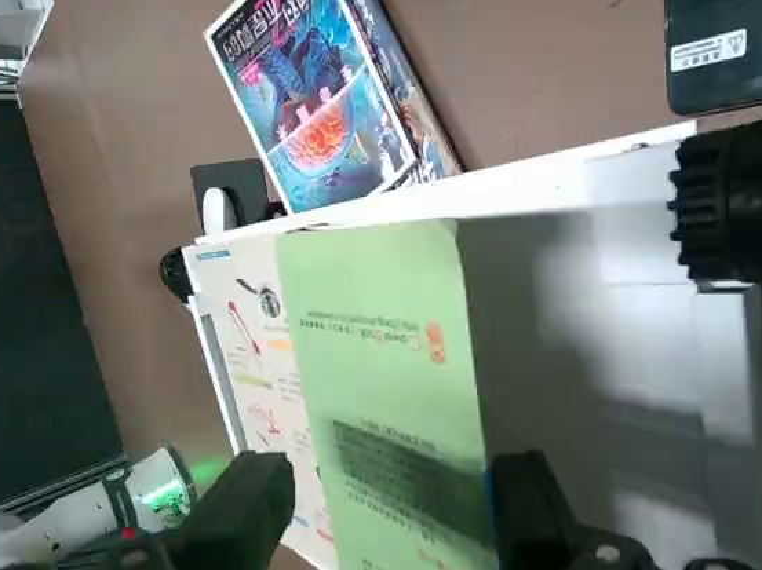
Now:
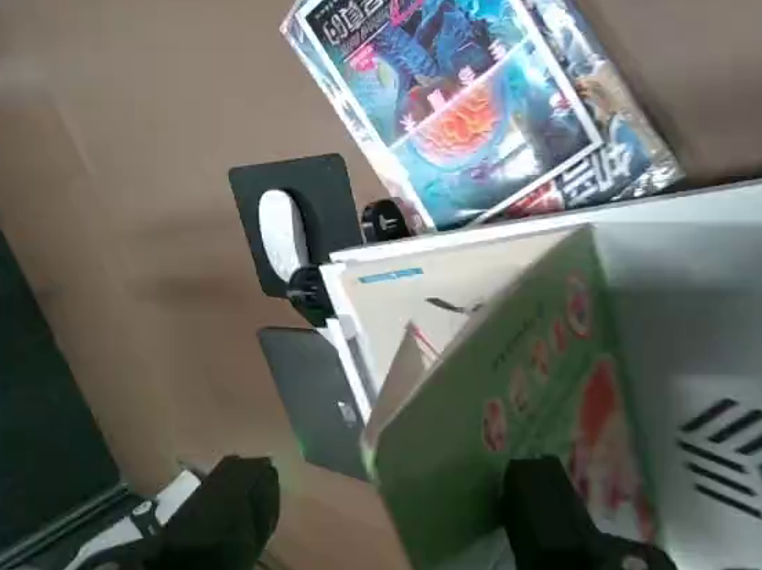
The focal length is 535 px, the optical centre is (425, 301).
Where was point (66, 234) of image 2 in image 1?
[91, 217]
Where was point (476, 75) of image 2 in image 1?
[331, 94]
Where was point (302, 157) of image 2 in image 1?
[236, 160]
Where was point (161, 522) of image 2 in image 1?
[130, 491]
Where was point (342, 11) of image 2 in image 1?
[237, 33]
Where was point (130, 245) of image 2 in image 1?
[130, 231]
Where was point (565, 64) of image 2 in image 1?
[393, 88]
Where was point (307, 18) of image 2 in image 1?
[212, 37]
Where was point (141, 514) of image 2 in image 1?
[112, 480]
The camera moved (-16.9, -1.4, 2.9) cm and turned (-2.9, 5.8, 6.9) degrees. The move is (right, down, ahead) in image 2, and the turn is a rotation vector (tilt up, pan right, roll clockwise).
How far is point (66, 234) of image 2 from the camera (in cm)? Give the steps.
Same point in image 1: (91, 217)
Lens distortion: small
Without the rotation = (91, 217) rotated by (2.9, -5.8, -6.9) degrees = (-3, 229)
Parallax in x = -3 - 66 = -69 px
Pixels from centre = -3 - 425 = -428 px
Depth = (focal length * move right - pixels from centre * move ahead) / parallax = (535 * (-16.9) - (-428) * 2.9) / (-69) = (-9041.5 - (-1241.2)) / (-69) = -7800.3 / (-69) = 113.0 cm
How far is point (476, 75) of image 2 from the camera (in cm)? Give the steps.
Same point in image 1: (331, 94)
Lens distortion: small
Without the rotation = (331, 94) rotated by (2.9, -5.8, -6.9) degrees = (244, 73)
Parallax in x = 244 - 476 = -232 px
Pixels from centre = 244 - 425 = -181 px
Depth = (focal length * move right - pixels from centre * move ahead) / parallax = (535 * (-16.9) - (-181) * 2.9) / (-232) = (-9041.5 - (-524.9)) / (-232) = -8516.6 / (-232) = 36.7 cm
